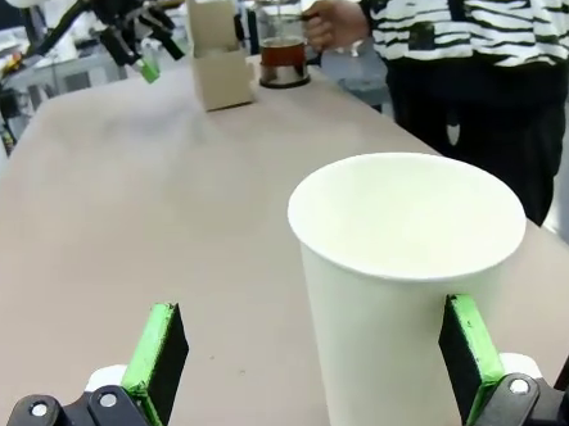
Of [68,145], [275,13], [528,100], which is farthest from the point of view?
[275,13]

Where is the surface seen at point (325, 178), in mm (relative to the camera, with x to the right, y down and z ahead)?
(17, -14, 194)

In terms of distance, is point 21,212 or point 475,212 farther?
point 21,212

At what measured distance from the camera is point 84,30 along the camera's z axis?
2.718 meters

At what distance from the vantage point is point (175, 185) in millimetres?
553

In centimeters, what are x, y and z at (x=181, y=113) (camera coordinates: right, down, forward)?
(-17.6, -16.9, 77.4)

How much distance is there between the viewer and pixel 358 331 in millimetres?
157

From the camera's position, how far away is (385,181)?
8.01 inches

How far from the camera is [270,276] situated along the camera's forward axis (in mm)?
395

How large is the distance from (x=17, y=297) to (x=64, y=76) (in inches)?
78.93

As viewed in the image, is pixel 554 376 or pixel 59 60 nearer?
pixel 554 376

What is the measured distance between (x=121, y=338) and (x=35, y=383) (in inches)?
3.12

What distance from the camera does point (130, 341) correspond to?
34.0 centimetres

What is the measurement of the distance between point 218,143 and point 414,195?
476 mm

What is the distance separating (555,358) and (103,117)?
31.21 inches

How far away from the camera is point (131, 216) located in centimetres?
50.2

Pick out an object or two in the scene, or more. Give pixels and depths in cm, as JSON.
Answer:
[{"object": "cup", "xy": [410, 308], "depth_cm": 14.4}, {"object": "jug", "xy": [283, 40], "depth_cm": 82.1}]

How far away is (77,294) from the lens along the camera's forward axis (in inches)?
15.45
